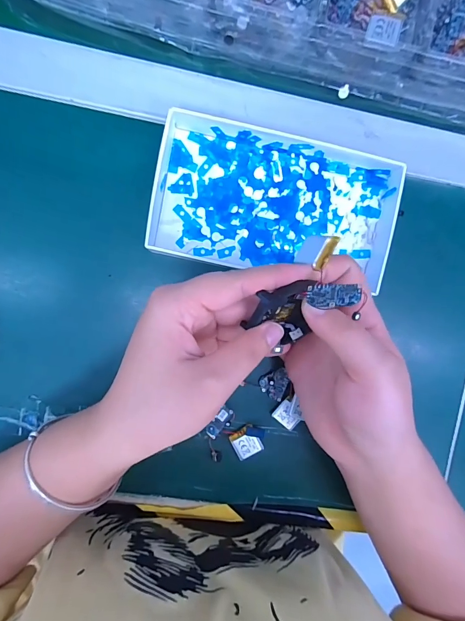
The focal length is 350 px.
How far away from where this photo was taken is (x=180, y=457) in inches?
11.06

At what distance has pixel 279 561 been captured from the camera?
0.24 meters

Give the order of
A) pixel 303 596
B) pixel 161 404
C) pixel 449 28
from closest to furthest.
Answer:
1. pixel 161 404
2. pixel 303 596
3. pixel 449 28

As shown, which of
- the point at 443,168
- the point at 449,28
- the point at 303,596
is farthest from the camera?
the point at 443,168

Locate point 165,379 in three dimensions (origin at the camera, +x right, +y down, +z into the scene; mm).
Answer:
(-33, 34, 172)

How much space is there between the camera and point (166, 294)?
182mm

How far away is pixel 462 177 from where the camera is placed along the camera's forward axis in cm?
28.7

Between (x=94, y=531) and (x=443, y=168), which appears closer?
(x=94, y=531)

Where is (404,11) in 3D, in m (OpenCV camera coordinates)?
(0.118, -0.204, 0.247)

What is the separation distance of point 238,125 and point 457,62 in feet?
0.51

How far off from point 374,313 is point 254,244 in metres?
0.11

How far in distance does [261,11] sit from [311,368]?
0.24 metres

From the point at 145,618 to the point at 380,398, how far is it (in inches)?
6.79

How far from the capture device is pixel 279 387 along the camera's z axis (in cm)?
28.2

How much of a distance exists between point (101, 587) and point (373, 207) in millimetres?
314

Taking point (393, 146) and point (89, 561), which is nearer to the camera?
point (89, 561)

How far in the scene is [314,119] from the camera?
281mm

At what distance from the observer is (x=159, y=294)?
183 millimetres

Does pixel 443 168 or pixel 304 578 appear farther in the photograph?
pixel 443 168

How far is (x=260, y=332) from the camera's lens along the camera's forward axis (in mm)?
191

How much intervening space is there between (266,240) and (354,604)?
0.827 ft

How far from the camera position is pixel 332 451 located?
0.727ft

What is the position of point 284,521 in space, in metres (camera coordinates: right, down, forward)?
(0.044, 0.180, 0.294)
